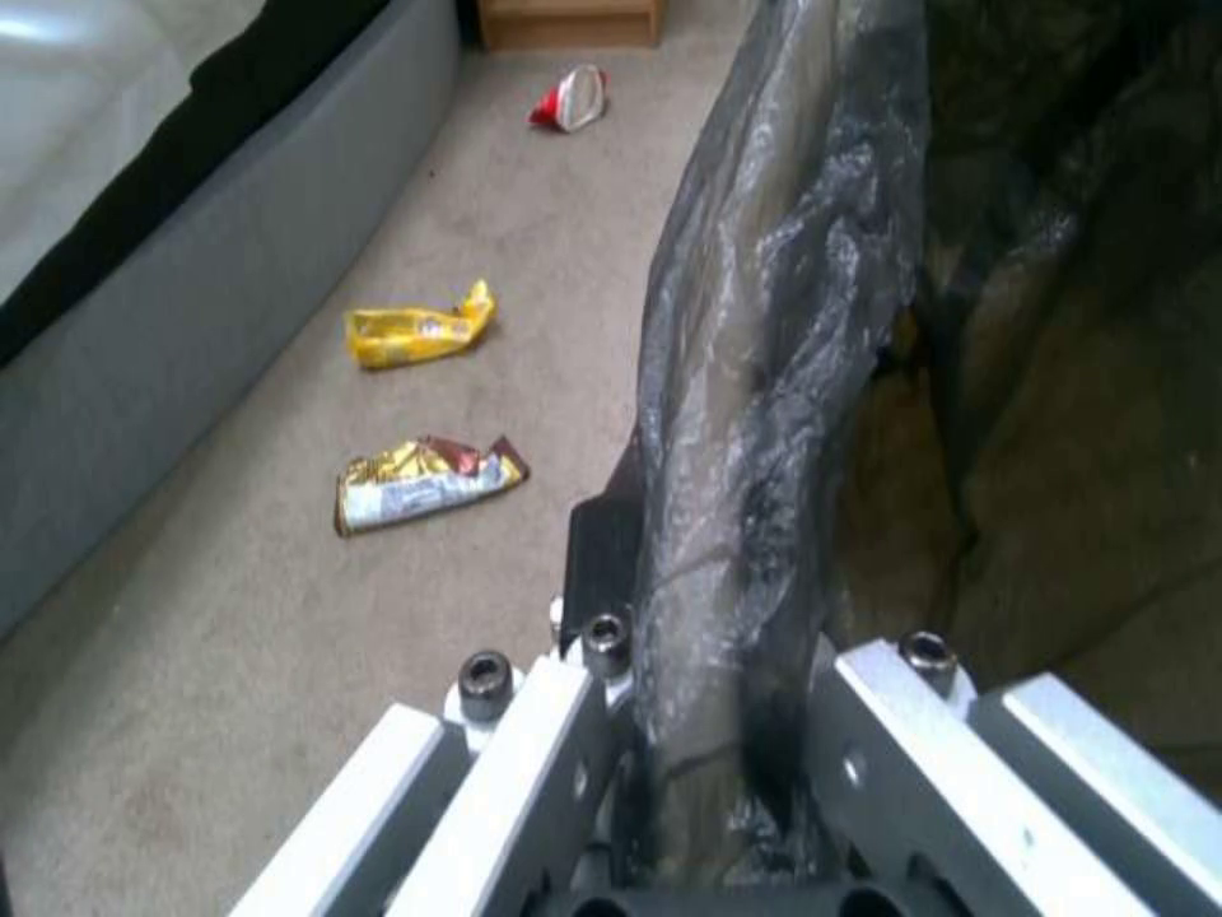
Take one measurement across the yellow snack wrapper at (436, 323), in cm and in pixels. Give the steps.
Physical span ≈ 18.7 cm
Edge pixels: (348, 345), (494, 310)
Span in the image = √((494 - 348)² + (345 - 310)²) = 150 px
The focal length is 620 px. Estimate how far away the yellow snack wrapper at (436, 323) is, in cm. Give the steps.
Depth = focal length × physical span / span in the image = 620 × 18.7 / 150 = 77.3 cm
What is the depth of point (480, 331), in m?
0.834
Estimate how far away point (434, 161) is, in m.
1.119
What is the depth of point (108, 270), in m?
0.602
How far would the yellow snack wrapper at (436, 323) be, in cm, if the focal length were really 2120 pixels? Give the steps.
Depth = focal length × physical span / span in the image = 2120 × 18.7 / 150 = 264.3 cm
